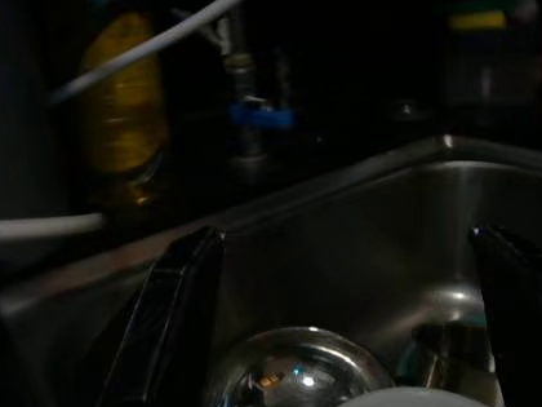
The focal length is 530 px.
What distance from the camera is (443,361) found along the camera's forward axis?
1.372ft

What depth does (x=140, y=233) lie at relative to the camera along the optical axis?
43.7cm

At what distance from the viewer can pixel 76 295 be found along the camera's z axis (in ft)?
1.304

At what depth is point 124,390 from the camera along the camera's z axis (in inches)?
2.61

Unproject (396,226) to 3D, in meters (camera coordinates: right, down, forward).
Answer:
(0.135, 0.024, 0.559)

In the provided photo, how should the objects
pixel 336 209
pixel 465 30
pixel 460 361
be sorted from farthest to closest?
1. pixel 465 30
2. pixel 336 209
3. pixel 460 361

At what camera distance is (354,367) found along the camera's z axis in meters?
0.467

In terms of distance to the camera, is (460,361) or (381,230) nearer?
(460,361)

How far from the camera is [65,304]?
1.269ft

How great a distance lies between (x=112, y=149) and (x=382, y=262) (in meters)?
0.294

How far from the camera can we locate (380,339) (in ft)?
1.805

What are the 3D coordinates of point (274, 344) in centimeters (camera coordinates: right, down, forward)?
(0.3, 12.6, 48.3)

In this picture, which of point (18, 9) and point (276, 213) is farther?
point (276, 213)

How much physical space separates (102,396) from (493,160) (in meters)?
0.573

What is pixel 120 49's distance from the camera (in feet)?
1.459

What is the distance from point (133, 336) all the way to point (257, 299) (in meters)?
0.420

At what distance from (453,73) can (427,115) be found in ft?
0.289

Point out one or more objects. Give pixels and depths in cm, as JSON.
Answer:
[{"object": "faucet", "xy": [245, 70], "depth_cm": 48.8}]
